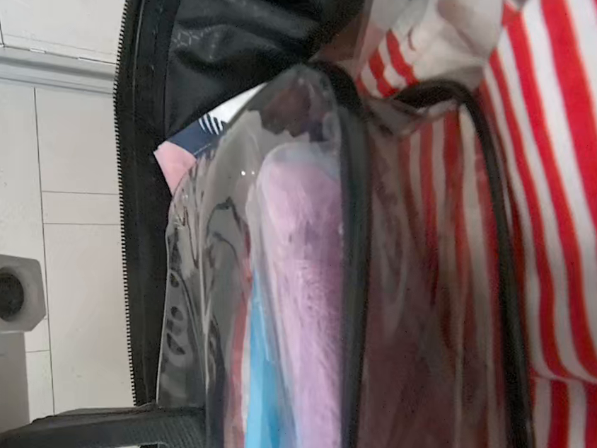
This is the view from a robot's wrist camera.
Prompt: Looking at this photo, what's the depth of pixel 146,103? (in centimeters)
Response: 25.2

Prompt: Of the two, pixel 570,88 and pixel 186,373, which one is farther back?
Response: pixel 186,373

Prompt: camera to pixel 88,432 distance pls
(in centimeters)
Response: 16.6

Prompt: Depth estimate for pixel 178,342, please. (in centimeters)
Response: 19.3

